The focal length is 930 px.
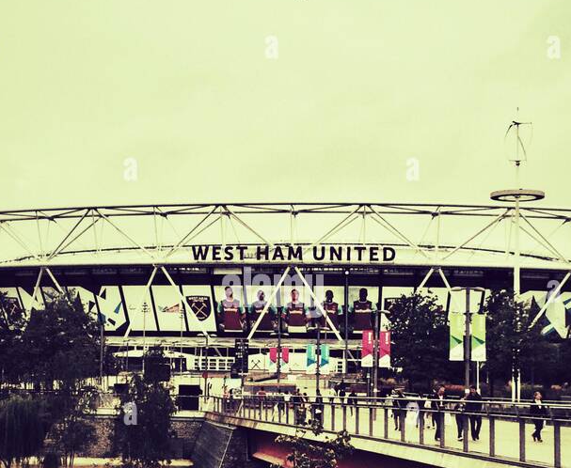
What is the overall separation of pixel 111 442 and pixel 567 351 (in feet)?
109

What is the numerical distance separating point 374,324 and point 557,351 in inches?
530

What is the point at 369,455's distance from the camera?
2979 centimetres

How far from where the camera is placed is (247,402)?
55410 millimetres

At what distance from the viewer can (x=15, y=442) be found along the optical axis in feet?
172

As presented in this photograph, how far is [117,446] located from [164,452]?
3216 mm

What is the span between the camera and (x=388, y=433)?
28.4 m

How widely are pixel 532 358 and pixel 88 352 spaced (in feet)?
110

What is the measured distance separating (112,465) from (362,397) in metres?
22.0

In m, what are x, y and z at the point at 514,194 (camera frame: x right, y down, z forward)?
(16.87, -2.86, 69.98)

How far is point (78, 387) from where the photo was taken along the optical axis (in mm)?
62820

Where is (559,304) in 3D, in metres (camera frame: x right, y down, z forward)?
(18.36, 4.81, 62.77)

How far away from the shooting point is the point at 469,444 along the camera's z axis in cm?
2111

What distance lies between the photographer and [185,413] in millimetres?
72155

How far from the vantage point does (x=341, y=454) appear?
20108 millimetres

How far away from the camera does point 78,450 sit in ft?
197

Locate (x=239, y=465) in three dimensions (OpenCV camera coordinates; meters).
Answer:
(-2.52, 12.65, 49.94)
